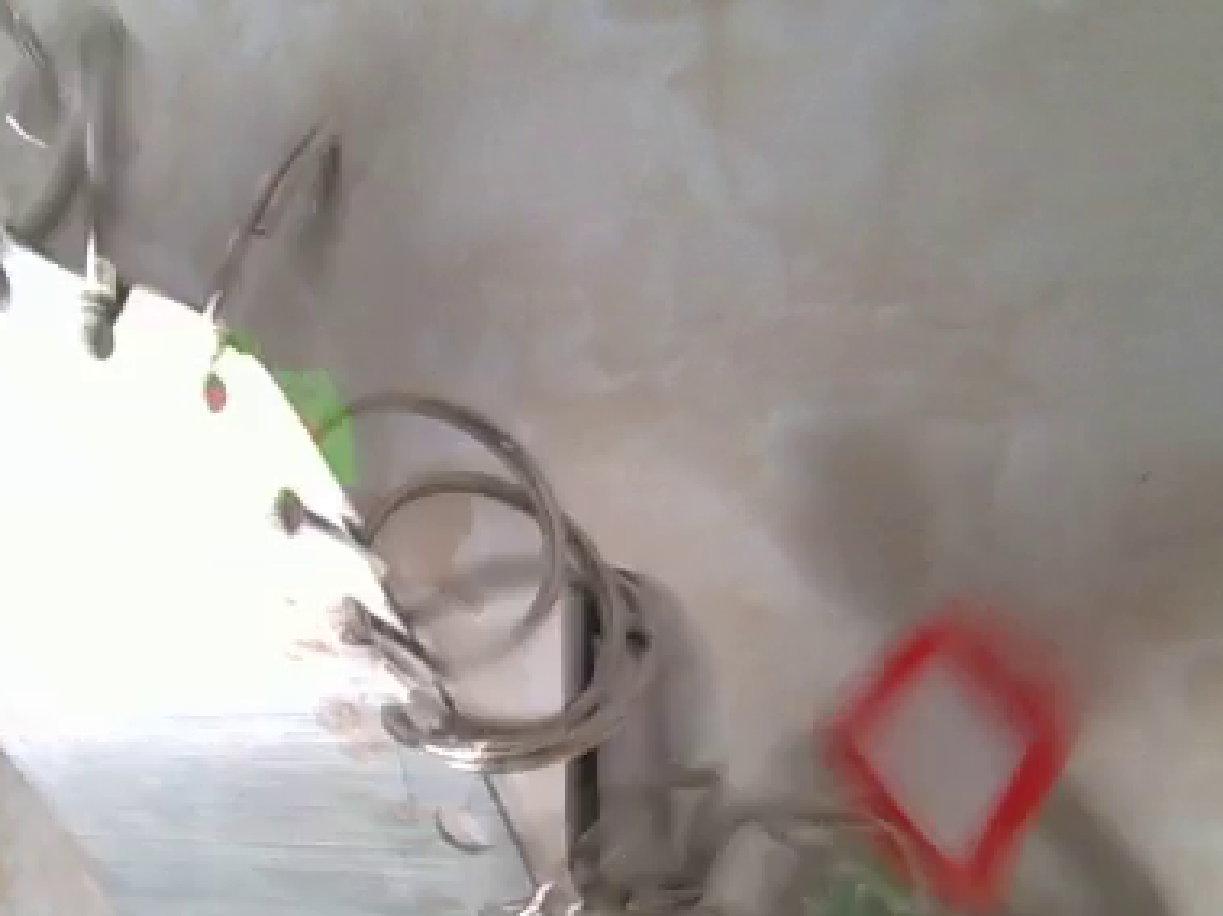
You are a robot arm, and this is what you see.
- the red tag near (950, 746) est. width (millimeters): 26
